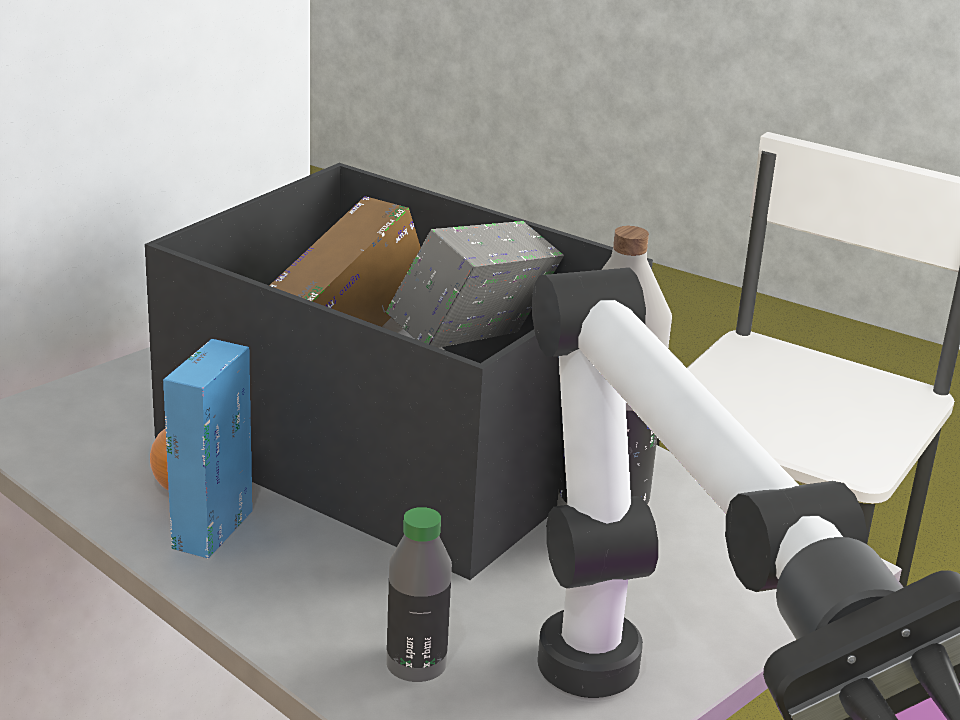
Input: is the bottle @ (419, 599) closer than 2.3 meters to the camera
Output: yes
Input: What distance separates the spot at pixel (672, 202) from the bottle @ (419, 599)? I need it in m.
Output: Going straight from the spot at pixel (672, 202) to the bottle @ (419, 599) covers 3.09 meters.
Input: Is the box @ (208, 446) out past 0.9 meters from the camera?
Output: yes
Input: What's the depth to the spot at pixel (672, 202)? I need it in m.
Output: The depth of the spot at pixel (672, 202) is 4.23 meters.
